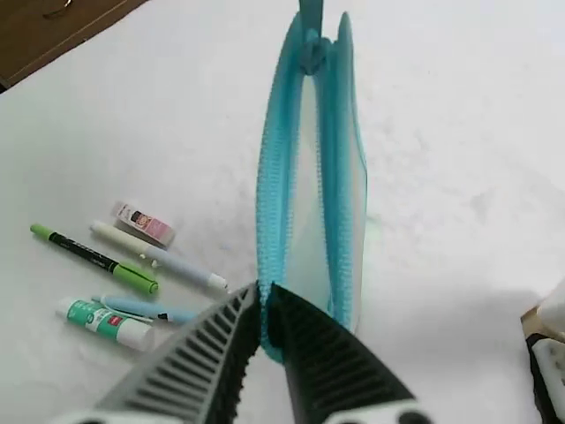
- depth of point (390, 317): 29.8 cm
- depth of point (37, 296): 32.7 cm
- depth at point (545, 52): 34.2 cm
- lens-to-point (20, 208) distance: 34.9 cm
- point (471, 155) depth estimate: 32.5 cm
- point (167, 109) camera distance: 36.0 cm
